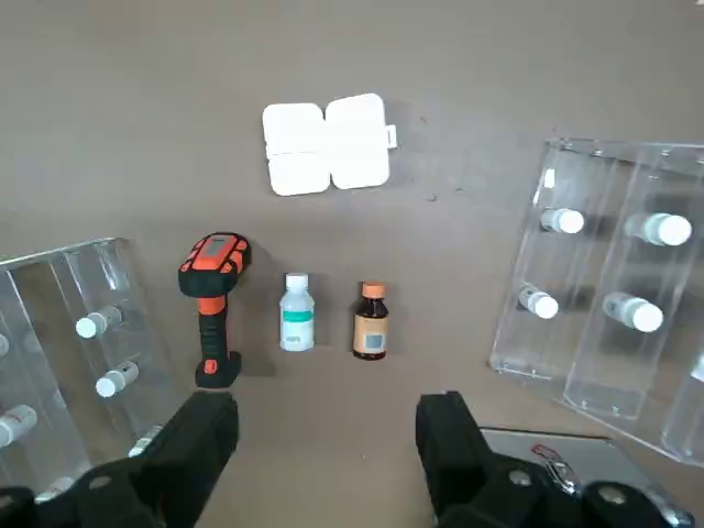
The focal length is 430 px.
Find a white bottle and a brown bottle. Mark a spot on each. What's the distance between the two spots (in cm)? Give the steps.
White bottle: at (297, 305), depth ~ 55.1 cm
Brown bottle: at (370, 316), depth ~ 55.2 cm
Offset across the image ~ 9.5 cm
Depth offset = 55.2 - 55.1 = 0.1 cm
Distance = sqrt(offset across the image**2 + depth offset**2) = sqrt(9.5**2 + 0.1**2) = 9.5 cm
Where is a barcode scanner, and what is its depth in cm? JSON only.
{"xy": [216, 263], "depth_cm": 50.4}
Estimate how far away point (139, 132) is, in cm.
55.8
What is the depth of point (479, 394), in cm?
60.5
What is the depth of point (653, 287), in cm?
55.9
